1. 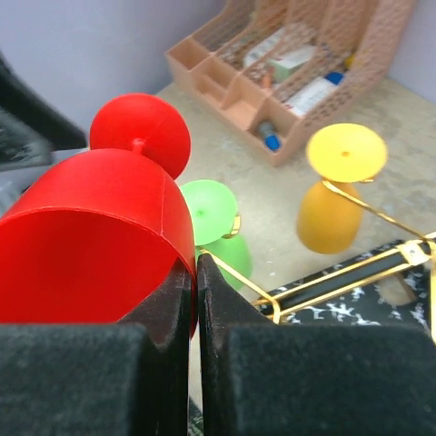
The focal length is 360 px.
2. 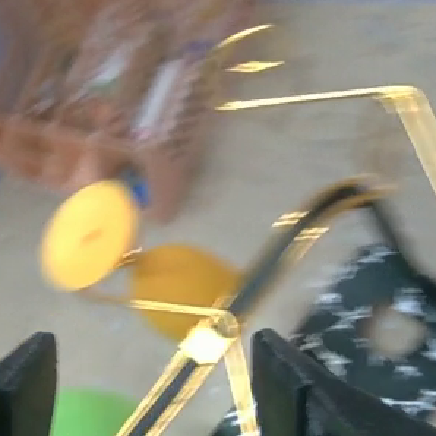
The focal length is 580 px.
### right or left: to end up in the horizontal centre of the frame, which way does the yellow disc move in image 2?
right

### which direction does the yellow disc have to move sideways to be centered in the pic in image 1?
left

